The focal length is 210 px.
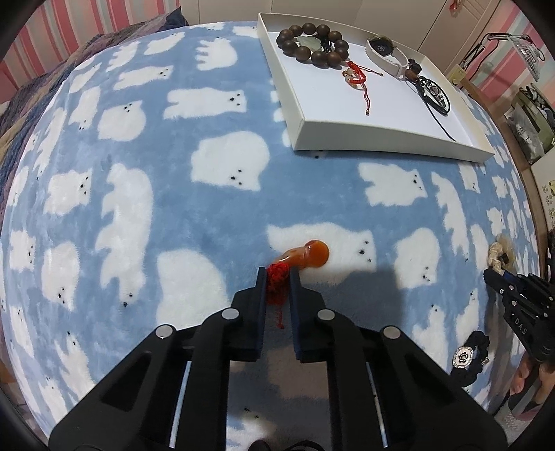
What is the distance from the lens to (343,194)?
0.15 m

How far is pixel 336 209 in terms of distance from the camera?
147 millimetres

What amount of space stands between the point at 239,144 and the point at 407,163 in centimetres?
15.5

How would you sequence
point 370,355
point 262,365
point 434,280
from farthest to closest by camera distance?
point 434,280 > point 262,365 > point 370,355

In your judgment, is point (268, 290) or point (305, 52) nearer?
point (268, 290)

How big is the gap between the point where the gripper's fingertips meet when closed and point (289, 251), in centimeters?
1.8

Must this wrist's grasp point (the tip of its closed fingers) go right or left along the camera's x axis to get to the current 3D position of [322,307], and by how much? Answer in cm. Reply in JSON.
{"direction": "right", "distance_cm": 2.0}

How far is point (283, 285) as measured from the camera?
0.12m

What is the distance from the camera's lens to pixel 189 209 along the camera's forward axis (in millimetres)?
130

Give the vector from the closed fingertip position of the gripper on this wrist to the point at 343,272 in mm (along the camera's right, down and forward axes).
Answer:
(43, -1, 3)

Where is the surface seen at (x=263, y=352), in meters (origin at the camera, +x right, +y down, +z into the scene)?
(-0.008, 0.079, 0.112)

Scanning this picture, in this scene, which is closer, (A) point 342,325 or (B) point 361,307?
(A) point 342,325

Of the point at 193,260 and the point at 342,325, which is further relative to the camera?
the point at 193,260

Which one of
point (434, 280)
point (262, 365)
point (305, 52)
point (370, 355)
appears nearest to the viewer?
point (370, 355)

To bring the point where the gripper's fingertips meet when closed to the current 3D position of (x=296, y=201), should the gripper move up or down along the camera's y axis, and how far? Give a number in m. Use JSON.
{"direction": "up", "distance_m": 0.048}

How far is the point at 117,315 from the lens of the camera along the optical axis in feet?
0.33

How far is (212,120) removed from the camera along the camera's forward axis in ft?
0.51

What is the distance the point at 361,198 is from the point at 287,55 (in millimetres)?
192

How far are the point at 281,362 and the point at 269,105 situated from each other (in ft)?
0.64

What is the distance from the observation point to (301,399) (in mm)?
104

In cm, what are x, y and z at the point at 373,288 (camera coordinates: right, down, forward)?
(6.7, 4.6, 13.3)

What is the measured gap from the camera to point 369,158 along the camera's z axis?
16.7 cm

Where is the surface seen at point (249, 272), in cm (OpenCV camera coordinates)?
(-1.7, 3.0, 12.5)

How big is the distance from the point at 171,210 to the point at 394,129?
0.17 meters

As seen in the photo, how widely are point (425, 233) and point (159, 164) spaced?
0.22 m

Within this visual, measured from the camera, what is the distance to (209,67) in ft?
0.57

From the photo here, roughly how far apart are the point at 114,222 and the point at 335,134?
0.545 feet
